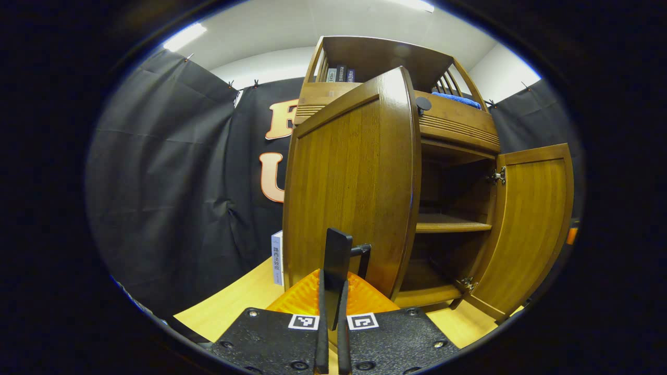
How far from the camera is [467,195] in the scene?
0.46 metres

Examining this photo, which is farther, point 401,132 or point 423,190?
point 423,190

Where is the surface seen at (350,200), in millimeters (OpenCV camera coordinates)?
(20, 14, 188)

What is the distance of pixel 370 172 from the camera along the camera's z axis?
164 mm

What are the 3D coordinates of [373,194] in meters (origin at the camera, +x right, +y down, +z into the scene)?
(0.039, 0.004, 0.158)

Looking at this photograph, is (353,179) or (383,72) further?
(383,72)

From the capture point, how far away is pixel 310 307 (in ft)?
0.25

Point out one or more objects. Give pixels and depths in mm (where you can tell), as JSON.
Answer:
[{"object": "small box", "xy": [277, 257], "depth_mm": 566}, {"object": "wooden tabletop", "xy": [229, 308]}]

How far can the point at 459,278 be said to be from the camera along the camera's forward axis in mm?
390

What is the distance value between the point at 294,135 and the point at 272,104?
0.88 metres

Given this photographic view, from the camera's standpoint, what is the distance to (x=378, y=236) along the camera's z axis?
14.5 centimetres

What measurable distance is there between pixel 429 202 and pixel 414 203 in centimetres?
65.2

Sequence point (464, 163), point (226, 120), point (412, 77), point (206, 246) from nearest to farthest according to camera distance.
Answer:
point (464, 163), point (412, 77), point (206, 246), point (226, 120)

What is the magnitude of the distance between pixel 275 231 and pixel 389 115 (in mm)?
1014

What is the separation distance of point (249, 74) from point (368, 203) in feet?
5.22

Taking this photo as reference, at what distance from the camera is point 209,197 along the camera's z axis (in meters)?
0.83

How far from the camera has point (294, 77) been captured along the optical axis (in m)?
0.96

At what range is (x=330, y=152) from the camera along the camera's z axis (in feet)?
0.77
